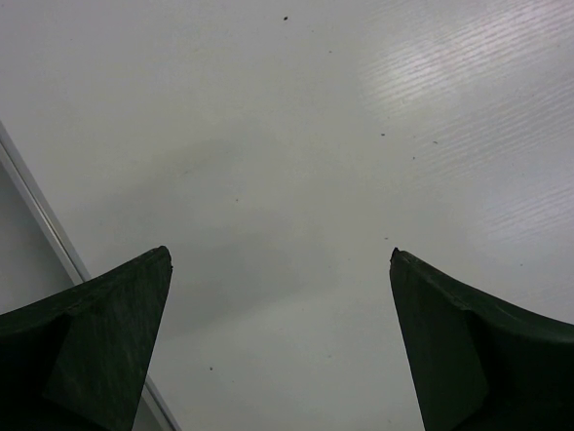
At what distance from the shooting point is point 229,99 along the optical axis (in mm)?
298

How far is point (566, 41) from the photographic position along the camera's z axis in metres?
0.265

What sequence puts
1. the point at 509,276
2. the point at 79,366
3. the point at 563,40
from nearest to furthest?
the point at 79,366 → the point at 563,40 → the point at 509,276

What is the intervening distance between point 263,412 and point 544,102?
1.179ft

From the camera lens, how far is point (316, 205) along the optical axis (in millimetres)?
312

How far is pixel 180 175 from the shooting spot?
31.6cm

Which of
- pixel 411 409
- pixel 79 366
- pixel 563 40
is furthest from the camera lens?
pixel 411 409

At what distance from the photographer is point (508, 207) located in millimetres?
298

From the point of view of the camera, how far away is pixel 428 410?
108 mm

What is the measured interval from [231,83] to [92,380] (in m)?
0.246

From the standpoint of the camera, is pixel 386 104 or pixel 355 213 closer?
pixel 386 104

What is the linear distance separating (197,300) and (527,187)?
0.955ft

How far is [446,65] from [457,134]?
0.168 ft

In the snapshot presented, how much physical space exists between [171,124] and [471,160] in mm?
239

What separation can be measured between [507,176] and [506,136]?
0.031m

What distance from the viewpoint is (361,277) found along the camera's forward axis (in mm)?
324

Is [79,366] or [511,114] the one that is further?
[511,114]

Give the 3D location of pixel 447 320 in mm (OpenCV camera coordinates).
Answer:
(40, 26, 94)

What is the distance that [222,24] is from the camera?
0.934 feet

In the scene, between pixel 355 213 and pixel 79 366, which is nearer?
pixel 79 366

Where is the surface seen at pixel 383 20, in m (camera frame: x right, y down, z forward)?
(0.070, -0.142, 0.274)

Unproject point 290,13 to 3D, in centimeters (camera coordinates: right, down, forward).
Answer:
(0.3, -14.9, 27.8)

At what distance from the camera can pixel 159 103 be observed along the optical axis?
0.304m
